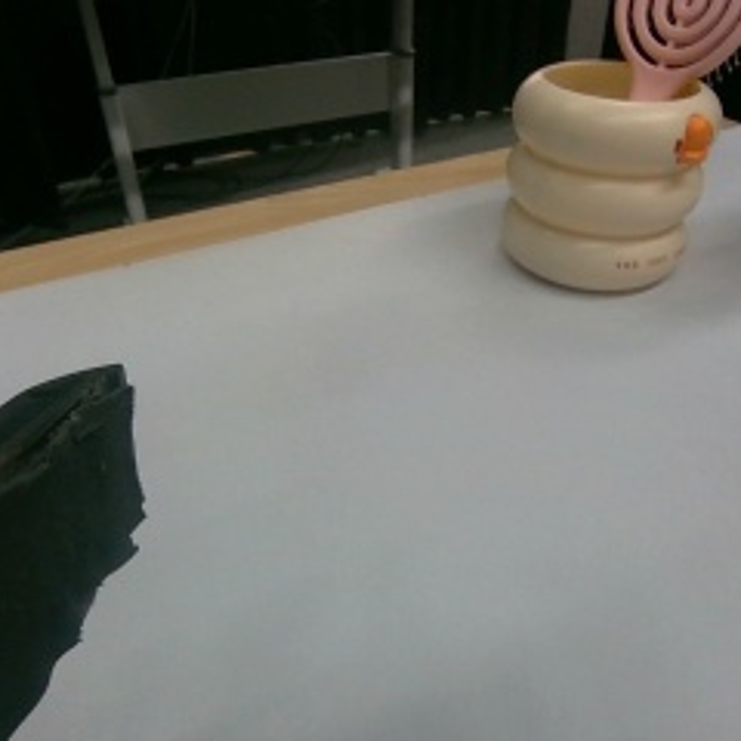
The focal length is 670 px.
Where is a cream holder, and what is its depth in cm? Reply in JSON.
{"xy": [603, 174], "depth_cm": 32.2}
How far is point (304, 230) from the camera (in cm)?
42.4
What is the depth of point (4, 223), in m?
1.630
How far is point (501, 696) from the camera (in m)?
0.188
